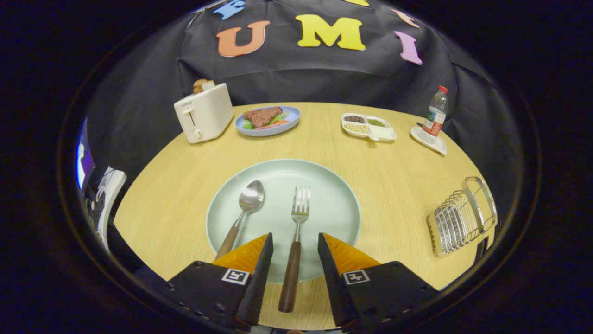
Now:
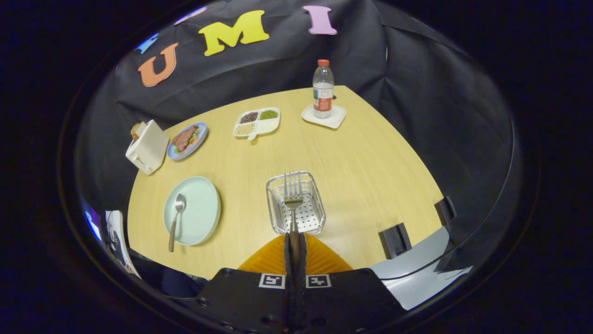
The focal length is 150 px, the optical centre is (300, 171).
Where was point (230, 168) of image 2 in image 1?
[350, 165]
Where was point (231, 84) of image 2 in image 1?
[320, 83]
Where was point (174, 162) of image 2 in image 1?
[243, 138]
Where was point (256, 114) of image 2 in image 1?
[362, 118]
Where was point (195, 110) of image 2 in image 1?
[268, 97]
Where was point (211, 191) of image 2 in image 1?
[330, 189]
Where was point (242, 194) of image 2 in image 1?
[377, 202]
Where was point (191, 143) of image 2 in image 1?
[273, 123]
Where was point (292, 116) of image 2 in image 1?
[400, 132]
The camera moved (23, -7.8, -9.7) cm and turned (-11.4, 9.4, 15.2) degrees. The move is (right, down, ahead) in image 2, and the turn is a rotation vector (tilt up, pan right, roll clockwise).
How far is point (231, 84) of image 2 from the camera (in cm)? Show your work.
In image 1: (320, 83)
Lens distortion: too large to triangulate
Estimated depth ~ 62.3 cm
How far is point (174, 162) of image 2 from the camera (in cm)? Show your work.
In image 1: (243, 138)
Lens distortion: too large to triangulate
Estimated depth ~ 42.5 cm
